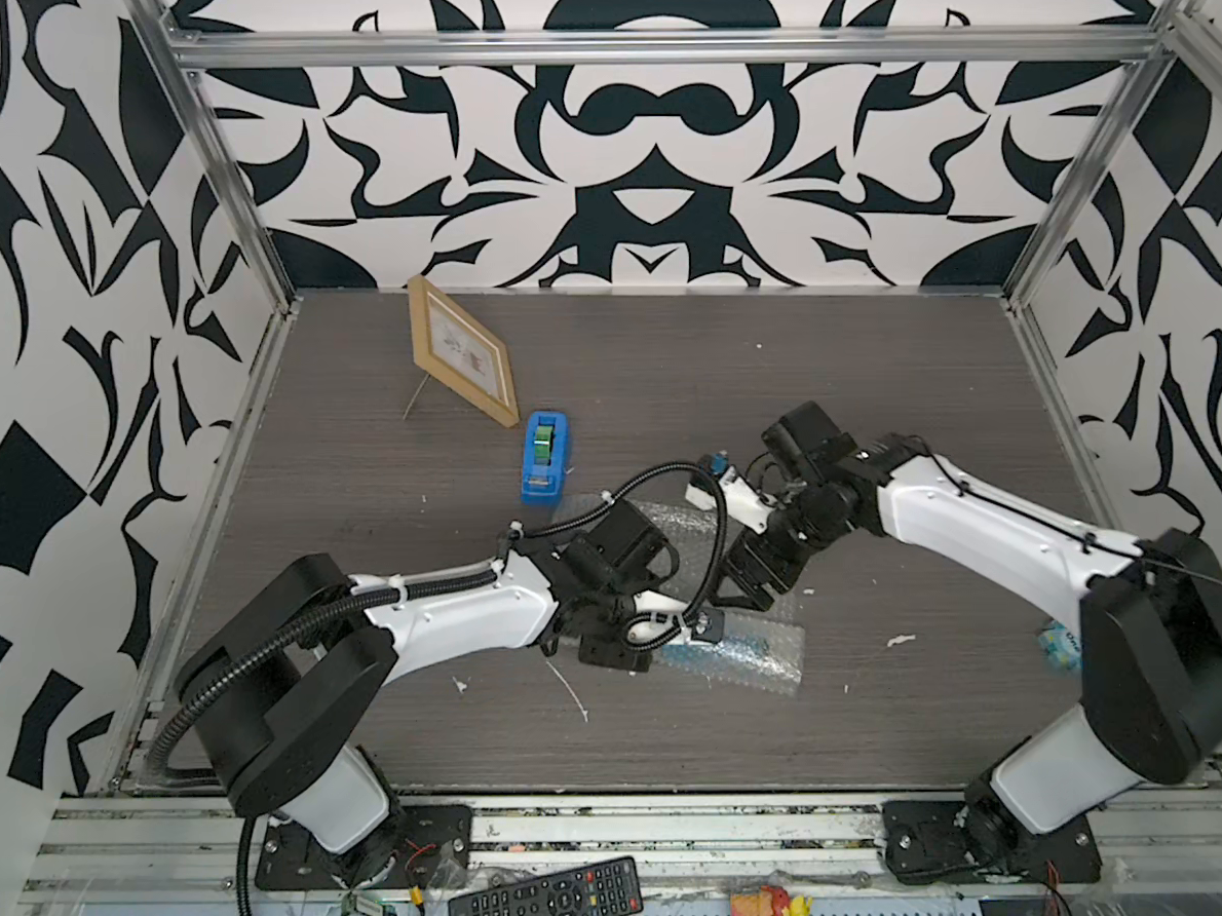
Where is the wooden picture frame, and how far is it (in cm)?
(453, 346), 102.2 cm
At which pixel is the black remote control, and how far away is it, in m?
(572, 897), 0.717 m
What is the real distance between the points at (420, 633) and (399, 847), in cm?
38.5
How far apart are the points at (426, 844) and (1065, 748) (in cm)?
56.2
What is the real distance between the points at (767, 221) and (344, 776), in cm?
91.9
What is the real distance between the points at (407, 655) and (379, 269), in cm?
87.2
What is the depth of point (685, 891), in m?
0.73
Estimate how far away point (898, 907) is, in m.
0.73
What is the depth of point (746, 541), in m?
0.76
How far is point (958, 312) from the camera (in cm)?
124.3
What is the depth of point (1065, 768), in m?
0.57
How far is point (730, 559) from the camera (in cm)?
76.0
